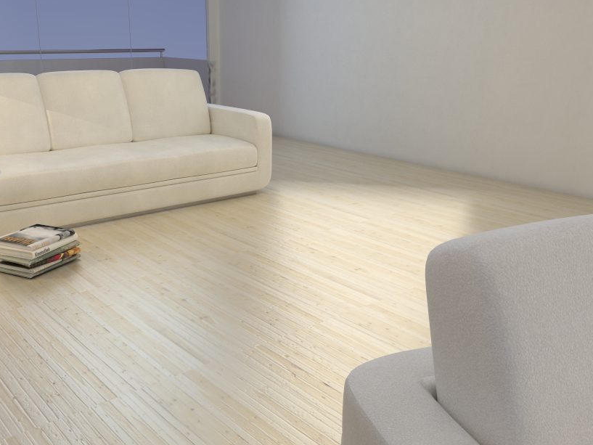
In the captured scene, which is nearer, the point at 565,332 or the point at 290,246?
the point at 565,332

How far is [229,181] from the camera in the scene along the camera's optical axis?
4.41 metres

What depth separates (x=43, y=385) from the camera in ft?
6.92

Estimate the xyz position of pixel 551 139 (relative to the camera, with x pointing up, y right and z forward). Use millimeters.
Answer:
(615, 1875, 4772)

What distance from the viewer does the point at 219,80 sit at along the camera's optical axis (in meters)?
7.86

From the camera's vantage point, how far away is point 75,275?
305cm

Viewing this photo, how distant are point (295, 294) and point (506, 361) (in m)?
2.02

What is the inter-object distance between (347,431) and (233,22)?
22.9 feet

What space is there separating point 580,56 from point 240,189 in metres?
2.53

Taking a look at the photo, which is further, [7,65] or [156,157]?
[7,65]

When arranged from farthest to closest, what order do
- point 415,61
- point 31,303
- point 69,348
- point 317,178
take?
1. point 415,61
2. point 317,178
3. point 31,303
4. point 69,348

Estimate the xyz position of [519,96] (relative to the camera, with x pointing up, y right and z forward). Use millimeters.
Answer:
(952, 1688, 4904)

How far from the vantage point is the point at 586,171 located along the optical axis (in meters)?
4.62

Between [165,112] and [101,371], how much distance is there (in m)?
2.74

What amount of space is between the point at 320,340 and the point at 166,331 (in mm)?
600

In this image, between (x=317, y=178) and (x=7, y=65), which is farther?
(x=7, y=65)

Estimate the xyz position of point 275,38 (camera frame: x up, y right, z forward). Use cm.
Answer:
(199, -23, 692)

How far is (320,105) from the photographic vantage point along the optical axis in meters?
6.58

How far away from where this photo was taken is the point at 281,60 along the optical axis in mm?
6907

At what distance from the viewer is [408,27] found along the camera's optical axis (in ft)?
18.3

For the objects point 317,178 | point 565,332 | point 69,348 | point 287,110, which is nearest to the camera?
point 565,332

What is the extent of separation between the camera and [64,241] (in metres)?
3.15

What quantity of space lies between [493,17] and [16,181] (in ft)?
11.9
